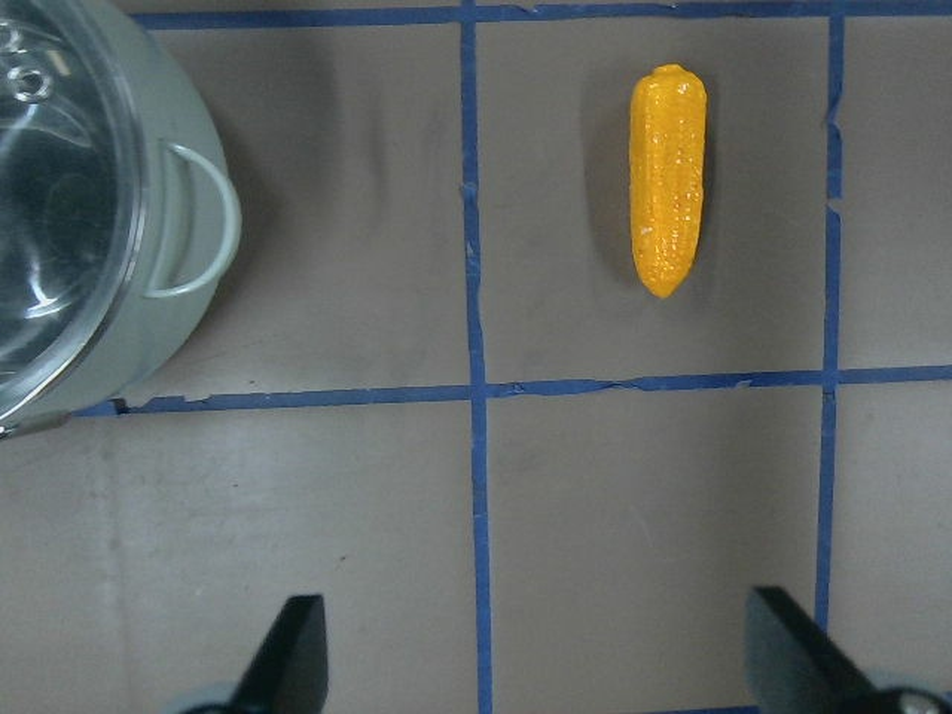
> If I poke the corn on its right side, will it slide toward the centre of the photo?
Yes.
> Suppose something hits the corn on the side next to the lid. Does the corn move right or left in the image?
Right.
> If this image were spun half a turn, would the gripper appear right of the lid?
No.
